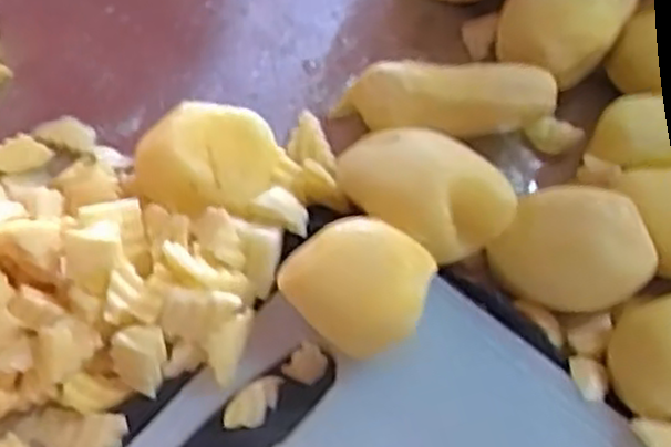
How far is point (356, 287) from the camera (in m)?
0.349
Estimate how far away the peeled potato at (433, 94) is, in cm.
43.2
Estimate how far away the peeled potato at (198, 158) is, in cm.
41.8
